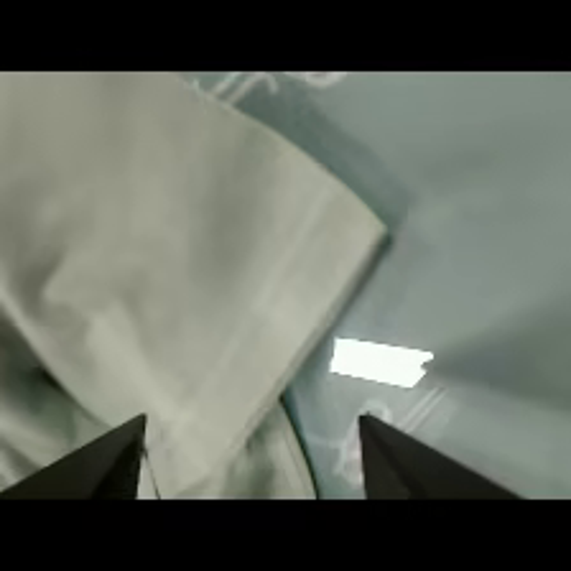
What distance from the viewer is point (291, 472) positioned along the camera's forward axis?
0.729 ft

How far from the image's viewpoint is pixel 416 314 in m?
0.149

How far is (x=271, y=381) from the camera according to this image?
0.204m

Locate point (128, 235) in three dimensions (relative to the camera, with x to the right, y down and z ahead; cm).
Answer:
(-4.6, -3.2, 22.2)

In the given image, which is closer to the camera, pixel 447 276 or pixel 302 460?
pixel 447 276

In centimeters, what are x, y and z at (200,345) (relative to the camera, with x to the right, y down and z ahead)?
(-1.9, 1.0, 22.4)

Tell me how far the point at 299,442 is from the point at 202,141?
0.363 ft

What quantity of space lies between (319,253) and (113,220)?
0.096 m

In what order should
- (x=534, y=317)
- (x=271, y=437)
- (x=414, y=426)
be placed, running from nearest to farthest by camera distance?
(x=534, y=317), (x=414, y=426), (x=271, y=437)

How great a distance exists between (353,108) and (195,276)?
0.300ft

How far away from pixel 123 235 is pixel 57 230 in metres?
0.035

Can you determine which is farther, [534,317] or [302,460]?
[302,460]

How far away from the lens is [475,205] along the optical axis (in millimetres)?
126

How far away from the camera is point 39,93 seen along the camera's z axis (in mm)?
215

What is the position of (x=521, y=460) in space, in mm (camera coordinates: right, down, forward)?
(68, 35, 146)

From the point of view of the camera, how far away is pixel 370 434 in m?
0.182

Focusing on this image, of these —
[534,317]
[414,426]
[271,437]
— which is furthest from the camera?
[271,437]

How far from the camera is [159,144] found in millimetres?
190

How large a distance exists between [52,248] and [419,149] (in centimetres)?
16.8

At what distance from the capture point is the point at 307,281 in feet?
0.562

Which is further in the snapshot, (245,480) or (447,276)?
(245,480)

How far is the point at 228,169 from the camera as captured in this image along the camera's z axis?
0.173 meters
